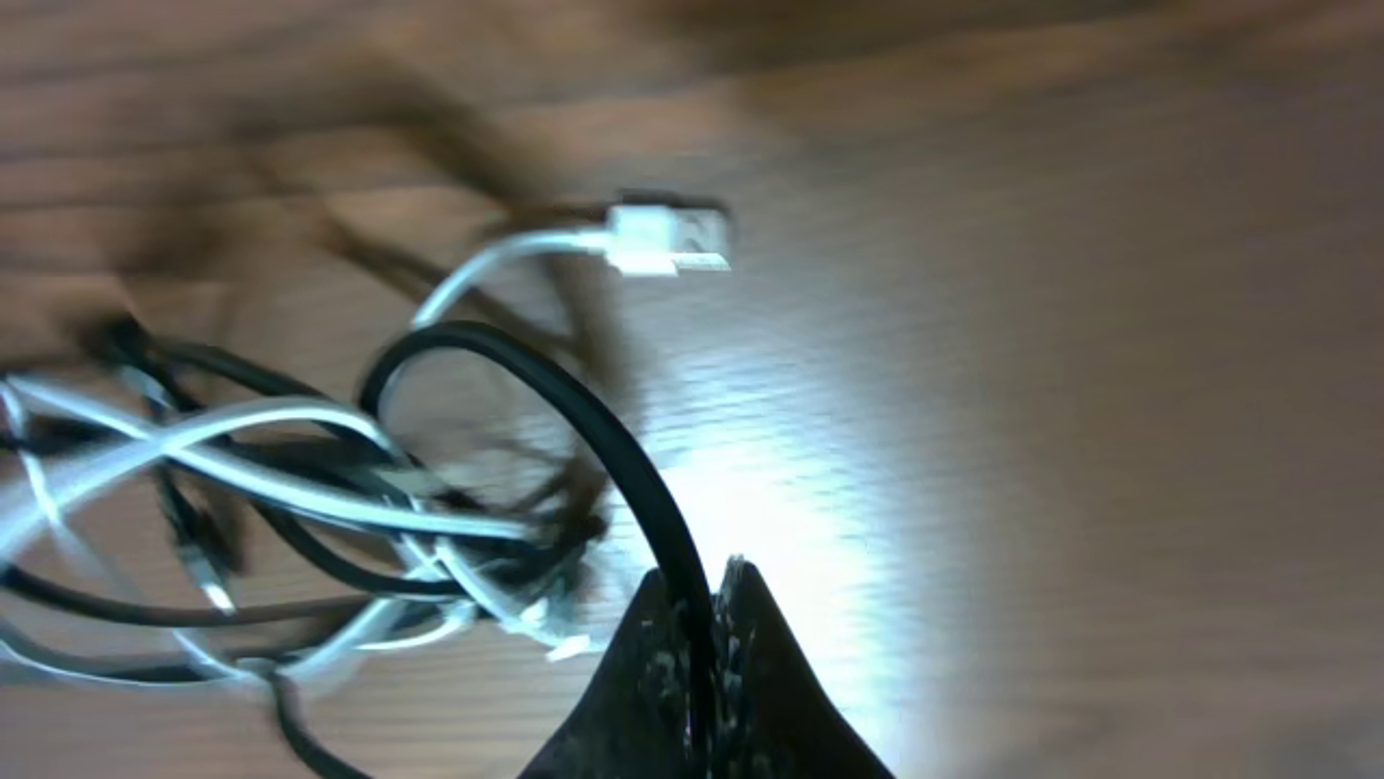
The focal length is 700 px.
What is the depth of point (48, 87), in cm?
17.2
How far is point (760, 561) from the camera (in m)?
0.200
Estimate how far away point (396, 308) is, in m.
0.183
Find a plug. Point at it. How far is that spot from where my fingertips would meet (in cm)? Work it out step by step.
Where the fingertips would meet: at (684, 644), depth ≈ 9.5 cm
Plug: at (671, 239), depth ≈ 16.8 cm
Forward = object depth - fingertip depth = 16.8 - 9.5 = 7.3 cm
Right of the fingertips ≈ -0.3 cm
Down from the fingertips ≈ -7.0 cm
Total distance = √(forward² + right² + down²) = √(7.3² + (-0.3)² + (-7.0)²) = 10.1 cm
